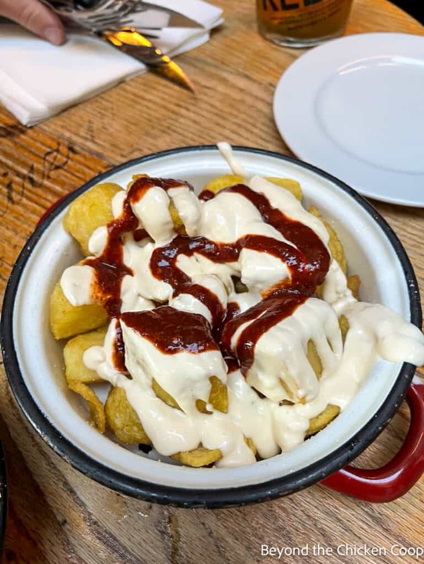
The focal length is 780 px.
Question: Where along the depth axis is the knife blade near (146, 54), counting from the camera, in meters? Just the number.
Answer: 0.495

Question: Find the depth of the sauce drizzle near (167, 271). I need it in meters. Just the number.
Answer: 0.319

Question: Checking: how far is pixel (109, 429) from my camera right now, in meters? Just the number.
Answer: 0.310

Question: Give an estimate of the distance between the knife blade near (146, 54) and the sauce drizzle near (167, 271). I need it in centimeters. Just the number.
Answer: 22.6

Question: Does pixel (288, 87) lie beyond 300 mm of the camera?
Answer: yes

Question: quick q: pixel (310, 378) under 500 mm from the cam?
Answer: yes

